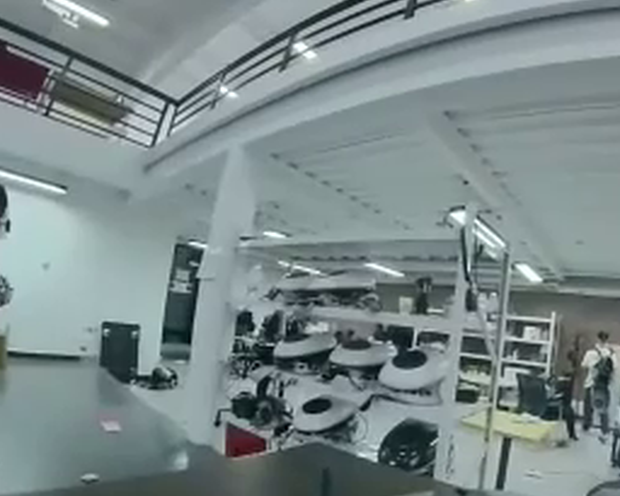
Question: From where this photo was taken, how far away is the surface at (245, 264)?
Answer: about 10.0 feet

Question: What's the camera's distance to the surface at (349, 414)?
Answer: about 6.9 feet

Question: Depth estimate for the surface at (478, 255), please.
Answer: about 4.9 feet

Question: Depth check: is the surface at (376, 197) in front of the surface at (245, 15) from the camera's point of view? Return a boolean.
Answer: true

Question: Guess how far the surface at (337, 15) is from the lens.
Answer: about 10.2 feet

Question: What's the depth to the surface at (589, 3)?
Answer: about 3.9 feet

